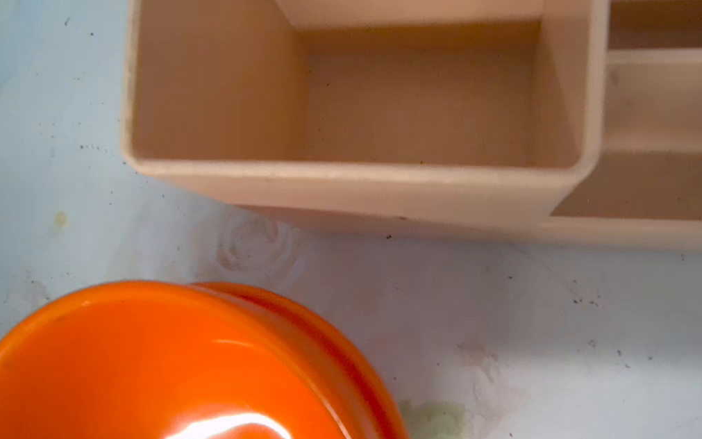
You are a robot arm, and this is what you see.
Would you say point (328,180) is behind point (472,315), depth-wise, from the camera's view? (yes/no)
no
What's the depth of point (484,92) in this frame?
17.1 cm
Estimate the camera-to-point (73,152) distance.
21.6 cm
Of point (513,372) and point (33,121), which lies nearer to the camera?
point (513,372)
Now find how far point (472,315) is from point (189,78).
11.6 cm
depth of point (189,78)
11.0 cm
